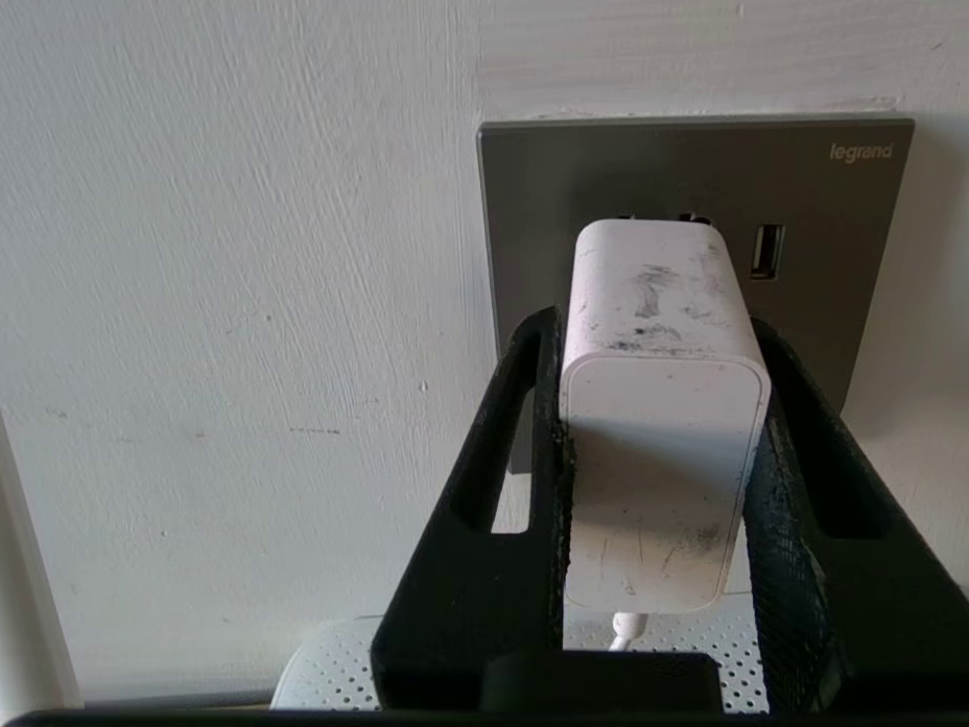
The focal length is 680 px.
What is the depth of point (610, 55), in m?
0.134
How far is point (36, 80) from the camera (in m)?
0.136
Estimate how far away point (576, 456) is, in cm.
10.0
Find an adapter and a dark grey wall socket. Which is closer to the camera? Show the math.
Adapter: at (660, 436), depth ≈ 9.8 cm
Dark grey wall socket: at (696, 173), depth ≈ 13.9 cm
Comparison: 9.8 < 13.9
Answer: adapter
